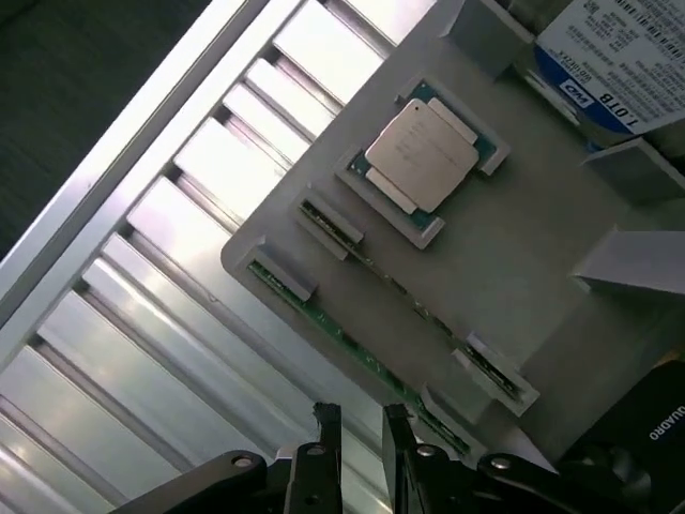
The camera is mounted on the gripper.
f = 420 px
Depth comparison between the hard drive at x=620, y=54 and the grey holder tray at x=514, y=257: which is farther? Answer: the grey holder tray
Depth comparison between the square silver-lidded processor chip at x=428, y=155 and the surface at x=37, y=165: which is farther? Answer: the surface at x=37, y=165
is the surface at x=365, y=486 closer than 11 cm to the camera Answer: no
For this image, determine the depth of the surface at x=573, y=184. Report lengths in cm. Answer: 21.0 cm
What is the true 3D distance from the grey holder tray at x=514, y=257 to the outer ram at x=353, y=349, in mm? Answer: 93 mm
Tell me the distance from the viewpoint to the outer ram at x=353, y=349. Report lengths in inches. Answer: 8.0 in
